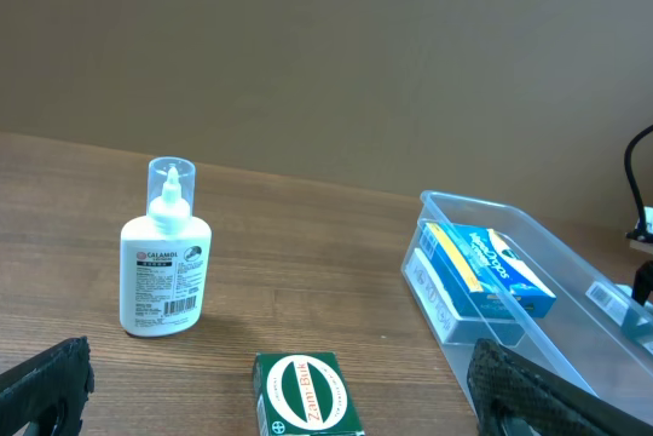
- in this photo, which way does the bottle located at <165, 236> have to slide to end up at the container located at <597, 340>: right or left?
- right
- If the container located at <597, 340> were slid to the bottle located at <165, 236>, which way would it move in the image, down or up?
- up
- Are the fingertips left or right of the green Zam-Buk box located at <301, 393> from this viewpoint?
- left
- To get the green Zam-Buk box located at <301, 393> to the bottle located at <165, 236>, which way does it have to go in the frame: down or up?
- up
- If we drive the gripper forward 4.2 inches, do the fingertips go past the point where they'd be even with the container located at <597, 340>?
- nope
